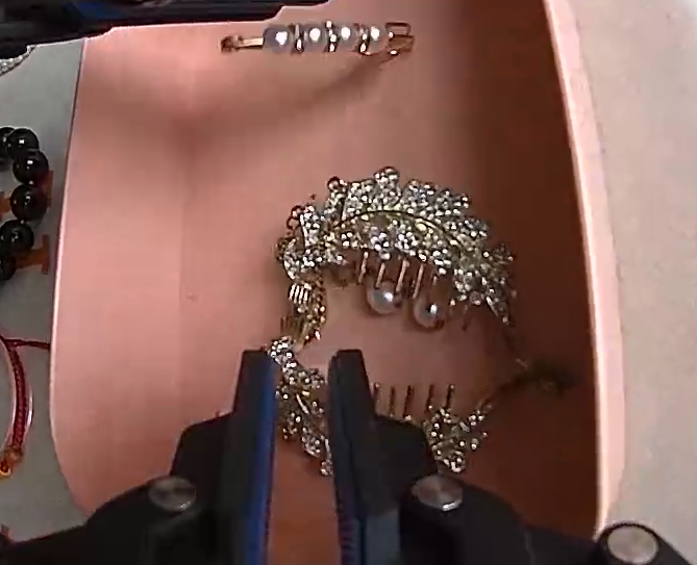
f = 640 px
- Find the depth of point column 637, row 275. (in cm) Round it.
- 13 cm
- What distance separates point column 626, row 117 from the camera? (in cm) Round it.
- 13 cm
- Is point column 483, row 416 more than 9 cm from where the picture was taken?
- yep
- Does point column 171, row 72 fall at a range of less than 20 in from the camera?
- yep
